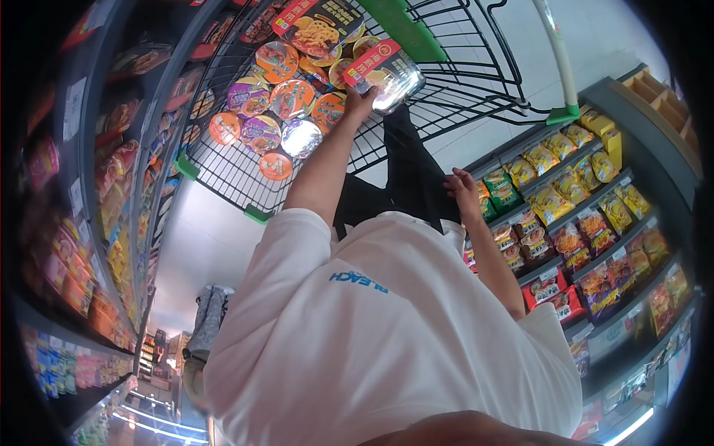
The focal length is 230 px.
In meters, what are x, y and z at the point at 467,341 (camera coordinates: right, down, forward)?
(0.124, 0.119, 0.218)

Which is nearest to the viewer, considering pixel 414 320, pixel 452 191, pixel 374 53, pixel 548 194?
pixel 414 320

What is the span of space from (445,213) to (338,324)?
1.456 ft

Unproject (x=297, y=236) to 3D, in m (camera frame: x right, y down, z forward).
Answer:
(-0.079, 0.000, 0.293)

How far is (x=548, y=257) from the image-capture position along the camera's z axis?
0.85 m

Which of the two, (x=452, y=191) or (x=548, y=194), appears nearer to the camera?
(x=452, y=191)

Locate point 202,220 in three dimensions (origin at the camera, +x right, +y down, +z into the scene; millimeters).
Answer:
(-1347, -140, 1661)

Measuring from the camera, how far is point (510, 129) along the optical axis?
1.14m

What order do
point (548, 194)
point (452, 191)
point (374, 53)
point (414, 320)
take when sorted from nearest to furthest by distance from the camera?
point (414, 320)
point (374, 53)
point (452, 191)
point (548, 194)

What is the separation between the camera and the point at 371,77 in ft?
1.57

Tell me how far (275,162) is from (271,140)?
0.247 feet

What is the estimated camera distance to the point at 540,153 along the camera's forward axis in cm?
97.5

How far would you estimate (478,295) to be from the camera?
0.27 metres

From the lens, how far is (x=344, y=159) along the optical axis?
432 millimetres

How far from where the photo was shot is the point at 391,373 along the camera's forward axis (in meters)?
0.17

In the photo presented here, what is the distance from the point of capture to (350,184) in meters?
0.80

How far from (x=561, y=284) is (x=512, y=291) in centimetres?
70.2

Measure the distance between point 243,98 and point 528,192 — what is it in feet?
4.64

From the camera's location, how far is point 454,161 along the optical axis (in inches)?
51.05

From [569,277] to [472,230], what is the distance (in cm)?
75.9

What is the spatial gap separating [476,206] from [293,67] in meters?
0.60

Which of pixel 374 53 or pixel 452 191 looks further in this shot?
pixel 452 191
